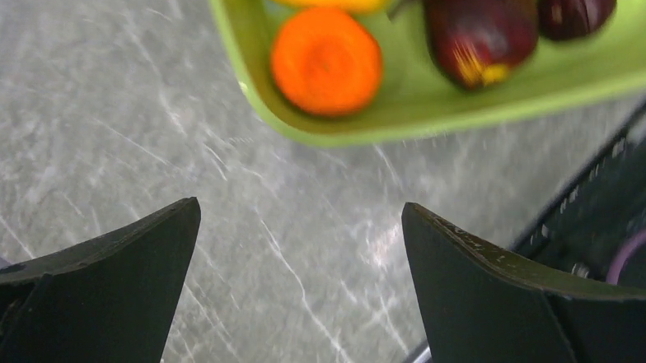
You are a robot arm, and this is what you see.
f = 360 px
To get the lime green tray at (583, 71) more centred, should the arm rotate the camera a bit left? No.
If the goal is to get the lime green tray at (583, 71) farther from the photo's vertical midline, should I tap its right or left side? Left.
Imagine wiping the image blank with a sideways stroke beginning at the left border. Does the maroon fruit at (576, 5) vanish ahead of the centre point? No.
